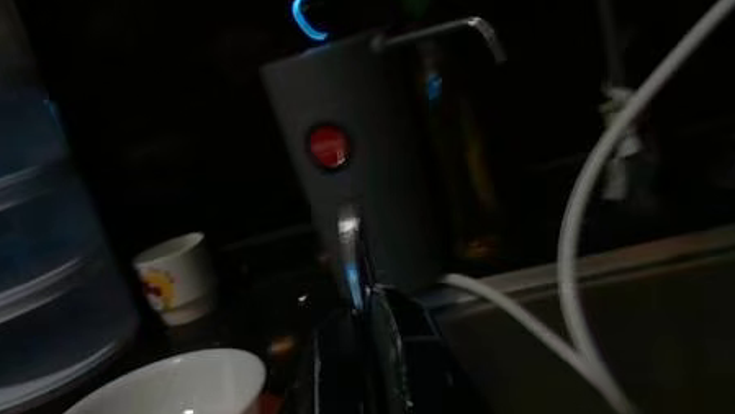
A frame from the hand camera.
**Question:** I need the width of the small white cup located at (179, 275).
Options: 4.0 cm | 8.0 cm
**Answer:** 8.0 cm

